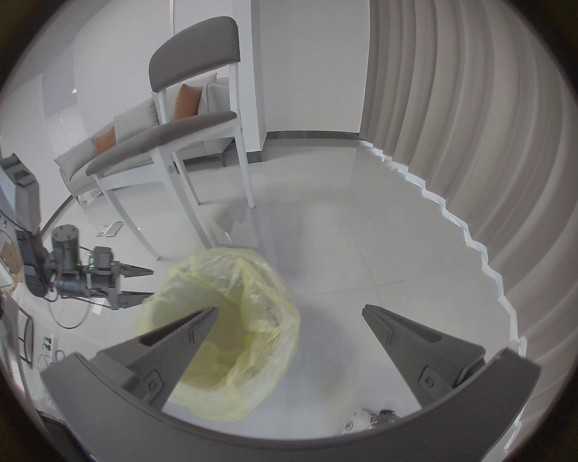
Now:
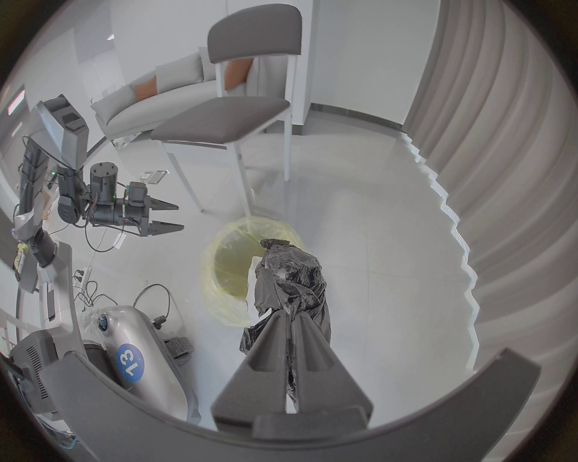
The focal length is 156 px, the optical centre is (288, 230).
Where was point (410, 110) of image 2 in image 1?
[363, 116]
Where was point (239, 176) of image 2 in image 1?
[177, 198]
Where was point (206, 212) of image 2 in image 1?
[164, 259]
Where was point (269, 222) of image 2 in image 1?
[222, 251]
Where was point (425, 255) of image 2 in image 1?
[428, 247]
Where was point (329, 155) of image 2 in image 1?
[294, 174]
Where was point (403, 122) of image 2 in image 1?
[358, 130]
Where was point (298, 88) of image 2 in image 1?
[250, 113]
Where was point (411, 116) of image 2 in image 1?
[366, 121]
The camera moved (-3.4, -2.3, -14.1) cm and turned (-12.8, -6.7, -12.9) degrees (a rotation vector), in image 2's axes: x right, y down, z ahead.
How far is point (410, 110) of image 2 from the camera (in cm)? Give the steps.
In image 1: (363, 116)
Lens distortion: too large to triangulate
Depth ≈ 119.3 cm
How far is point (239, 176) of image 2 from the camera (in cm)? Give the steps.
In image 1: (177, 198)
Lens distortion: too large to triangulate
Depth ≈ 41.8 cm
